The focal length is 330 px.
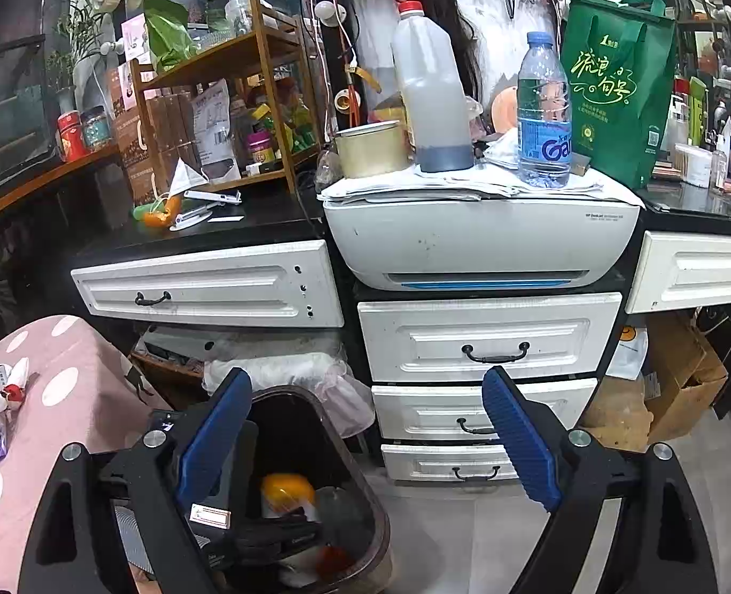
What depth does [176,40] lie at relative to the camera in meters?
0.469

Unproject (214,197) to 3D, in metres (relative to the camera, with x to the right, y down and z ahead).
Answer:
(-0.296, -0.192, 0.574)

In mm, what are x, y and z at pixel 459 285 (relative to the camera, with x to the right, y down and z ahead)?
(128, -16, 436)

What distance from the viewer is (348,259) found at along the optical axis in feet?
1.436

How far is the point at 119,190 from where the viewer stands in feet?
3.259

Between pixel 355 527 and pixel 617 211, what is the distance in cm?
65.6

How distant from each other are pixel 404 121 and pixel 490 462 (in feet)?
2.303

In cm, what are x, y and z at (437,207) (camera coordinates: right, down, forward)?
(8.0, -9.9, 35.0)

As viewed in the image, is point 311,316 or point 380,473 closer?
point 311,316

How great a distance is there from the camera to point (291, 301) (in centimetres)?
50.9

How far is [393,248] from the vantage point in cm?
39.9

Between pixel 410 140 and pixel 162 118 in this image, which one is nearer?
pixel 410 140

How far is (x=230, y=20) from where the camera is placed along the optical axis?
1.384ft

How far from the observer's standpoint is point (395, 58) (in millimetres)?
363

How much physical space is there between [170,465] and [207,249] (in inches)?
19.89

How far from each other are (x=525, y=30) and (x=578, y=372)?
2.504 feet

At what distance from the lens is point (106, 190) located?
99.5 cm

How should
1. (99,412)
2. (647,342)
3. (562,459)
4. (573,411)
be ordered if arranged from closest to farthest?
(562,459) → (99,412) → (573,411) → (647,342)

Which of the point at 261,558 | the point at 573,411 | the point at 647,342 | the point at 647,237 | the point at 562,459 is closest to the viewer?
the point at 562,459

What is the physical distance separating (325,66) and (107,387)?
697 mm

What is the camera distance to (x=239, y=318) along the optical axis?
552mm

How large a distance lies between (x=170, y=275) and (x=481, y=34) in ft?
2.775

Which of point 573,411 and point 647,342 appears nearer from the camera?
point 573,411
